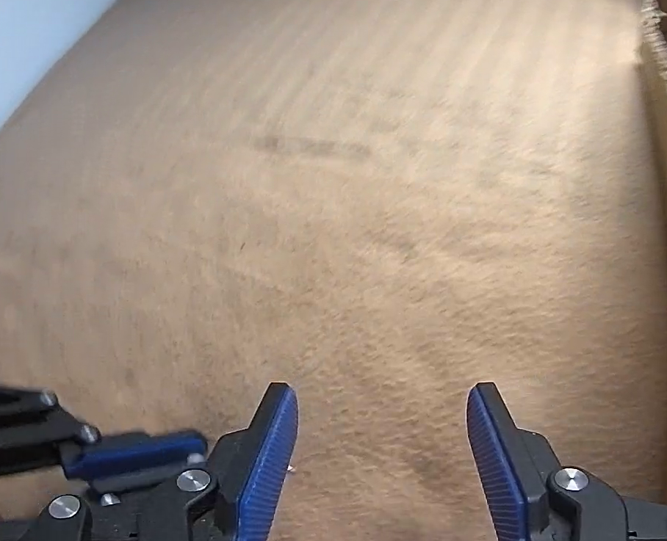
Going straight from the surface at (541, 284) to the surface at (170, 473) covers 16 cm.
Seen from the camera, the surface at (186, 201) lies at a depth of 24 cm.
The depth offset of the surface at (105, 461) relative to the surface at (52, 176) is -18 cm.
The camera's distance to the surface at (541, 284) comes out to 16 cm.
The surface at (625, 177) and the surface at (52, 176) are 40 cm apart.
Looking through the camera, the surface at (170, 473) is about 15 cm away.
